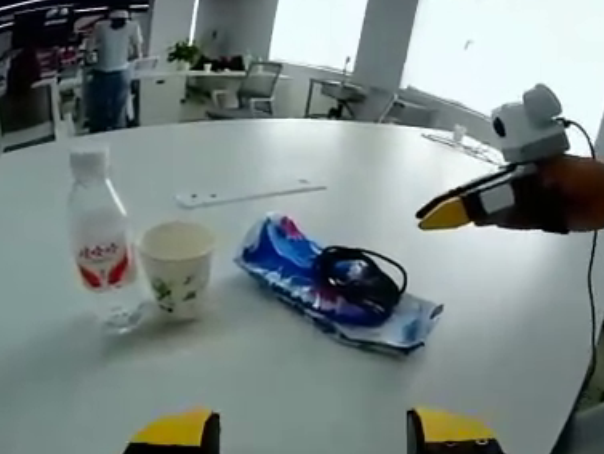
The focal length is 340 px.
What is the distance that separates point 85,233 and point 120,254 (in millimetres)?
36

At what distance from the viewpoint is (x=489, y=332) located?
0.355 meters

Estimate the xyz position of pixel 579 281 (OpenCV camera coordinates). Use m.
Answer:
(0.571, 0.093, 0.519)

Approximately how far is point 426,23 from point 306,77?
161.3 centimetres

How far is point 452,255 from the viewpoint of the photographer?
1.673 feet

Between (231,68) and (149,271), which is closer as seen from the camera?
(149,271)

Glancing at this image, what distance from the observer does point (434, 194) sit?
0.761 meters

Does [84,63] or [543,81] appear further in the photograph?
[84,63]

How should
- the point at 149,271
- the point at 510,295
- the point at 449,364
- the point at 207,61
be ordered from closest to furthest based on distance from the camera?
the point at 149,271
the point at 449,364
the point at 510,295
the point at 207,61

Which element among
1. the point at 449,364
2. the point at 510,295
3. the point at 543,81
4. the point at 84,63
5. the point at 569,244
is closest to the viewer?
the point at 449,364

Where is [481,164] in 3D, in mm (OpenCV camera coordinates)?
(732, -275, 1243)

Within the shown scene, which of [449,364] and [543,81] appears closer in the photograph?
[449,364]

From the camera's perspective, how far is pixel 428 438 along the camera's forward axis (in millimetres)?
83

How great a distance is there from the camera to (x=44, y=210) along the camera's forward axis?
454mm

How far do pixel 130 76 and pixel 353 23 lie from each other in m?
2.306

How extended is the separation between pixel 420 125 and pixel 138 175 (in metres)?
2.447

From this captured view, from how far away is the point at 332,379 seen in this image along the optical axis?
0.275 m

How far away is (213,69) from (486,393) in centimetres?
370.0

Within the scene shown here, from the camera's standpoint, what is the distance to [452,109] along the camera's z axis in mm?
2459

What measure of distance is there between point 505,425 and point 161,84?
10.648ft

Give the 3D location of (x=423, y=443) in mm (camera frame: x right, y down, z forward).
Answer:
(36, 64, 81)

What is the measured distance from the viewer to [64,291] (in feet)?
1.021

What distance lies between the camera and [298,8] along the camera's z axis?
376.8cm
